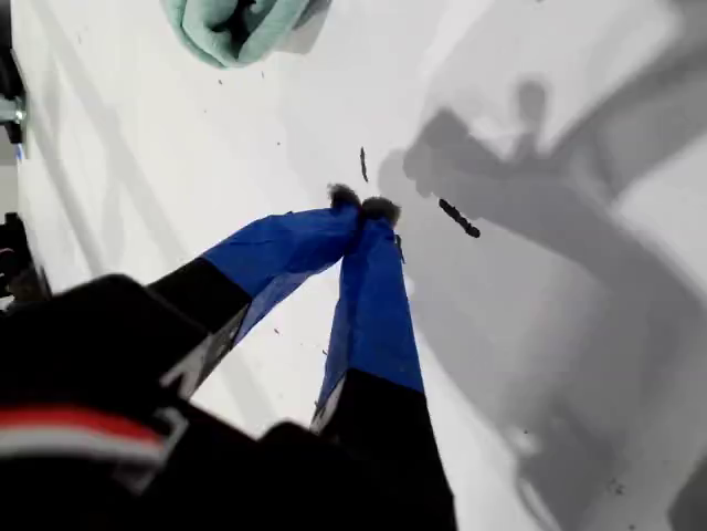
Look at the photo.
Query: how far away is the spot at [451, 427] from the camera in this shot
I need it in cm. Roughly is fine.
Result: 20cm.
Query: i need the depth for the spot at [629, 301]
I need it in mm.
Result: 144mm.
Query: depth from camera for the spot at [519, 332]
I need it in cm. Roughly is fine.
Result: 17cm.
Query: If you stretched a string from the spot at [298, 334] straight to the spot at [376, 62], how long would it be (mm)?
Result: 136mm.
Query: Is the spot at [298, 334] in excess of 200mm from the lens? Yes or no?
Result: Yes.
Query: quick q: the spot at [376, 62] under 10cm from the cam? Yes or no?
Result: No.
